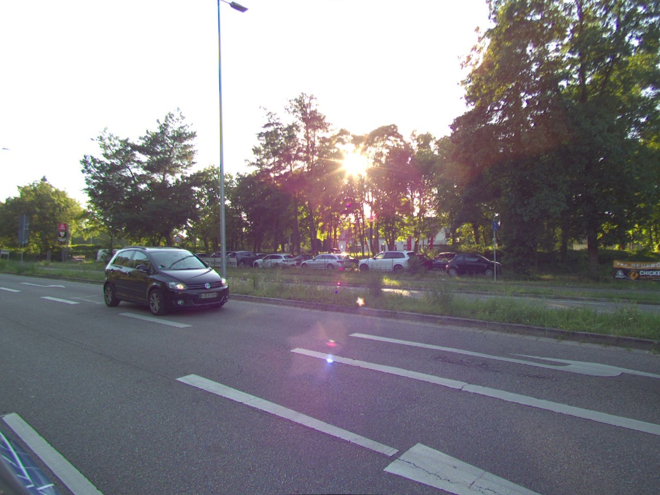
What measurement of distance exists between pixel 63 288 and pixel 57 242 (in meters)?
59.2

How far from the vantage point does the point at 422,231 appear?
177ft

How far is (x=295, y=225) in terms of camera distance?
184 ft

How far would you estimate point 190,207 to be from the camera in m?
37.6

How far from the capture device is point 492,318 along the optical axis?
751cm

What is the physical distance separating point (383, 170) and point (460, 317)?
41.1 metres

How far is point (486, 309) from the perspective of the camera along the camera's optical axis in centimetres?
821

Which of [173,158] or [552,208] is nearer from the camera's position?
[552,208]

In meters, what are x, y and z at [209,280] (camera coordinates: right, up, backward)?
(-2.95, -0.78, -10.12)

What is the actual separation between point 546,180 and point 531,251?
21.2 feet

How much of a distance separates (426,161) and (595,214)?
27.7 metres

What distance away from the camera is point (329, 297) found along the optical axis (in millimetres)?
10601

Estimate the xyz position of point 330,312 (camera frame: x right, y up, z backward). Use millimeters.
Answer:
(15, -1504, -9848)

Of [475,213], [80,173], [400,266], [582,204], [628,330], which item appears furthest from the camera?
[80,173]

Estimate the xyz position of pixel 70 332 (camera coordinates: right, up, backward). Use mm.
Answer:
(-4864, -1554, -7826)

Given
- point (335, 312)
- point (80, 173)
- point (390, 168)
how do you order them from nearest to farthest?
point (335, 312) < point (80, 173) < point (390, 168)

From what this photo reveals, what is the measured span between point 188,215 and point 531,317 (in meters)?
34.6

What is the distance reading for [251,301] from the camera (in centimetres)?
1182

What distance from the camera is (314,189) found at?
46.8 metres

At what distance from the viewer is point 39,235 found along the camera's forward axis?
6655cm

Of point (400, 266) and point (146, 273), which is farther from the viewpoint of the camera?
point (400, 266)

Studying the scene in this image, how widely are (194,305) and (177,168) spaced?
115 feet

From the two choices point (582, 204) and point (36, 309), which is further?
point (582, 204)
